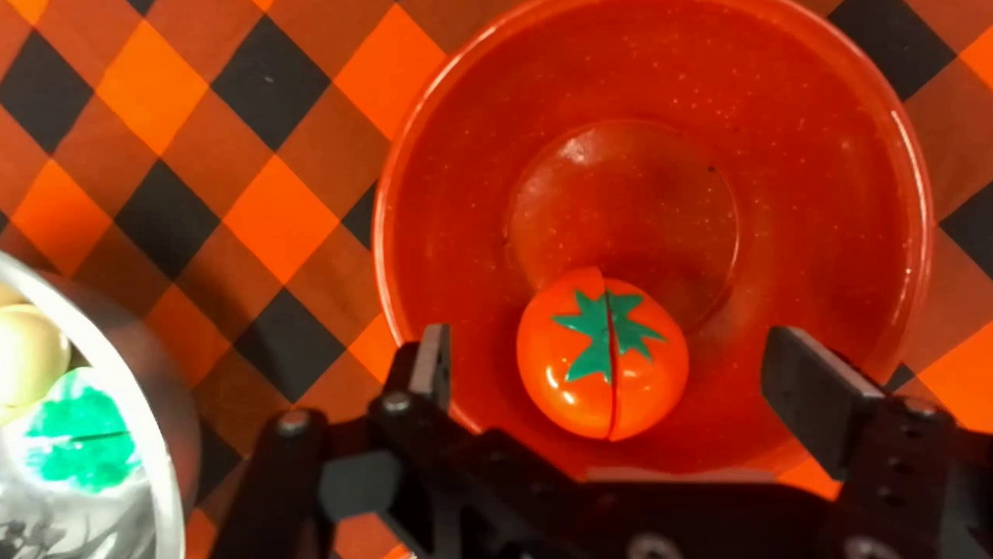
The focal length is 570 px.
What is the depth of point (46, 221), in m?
0.272
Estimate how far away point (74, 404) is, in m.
0.240
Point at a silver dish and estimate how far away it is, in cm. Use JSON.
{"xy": [158, 466], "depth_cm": 19.2}
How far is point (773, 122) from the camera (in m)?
0.189
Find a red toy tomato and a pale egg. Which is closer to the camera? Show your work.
Red toy tomato: pixel (574, 388), depth ≈ 18.7 cm
Pale egg: pixel (29, 353), depth ≈ 24.9 cm
Comparison: 18.7 < 24.9
Closer: red toy tomato
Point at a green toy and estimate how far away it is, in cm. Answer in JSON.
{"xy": [82, 458], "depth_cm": 23.7}
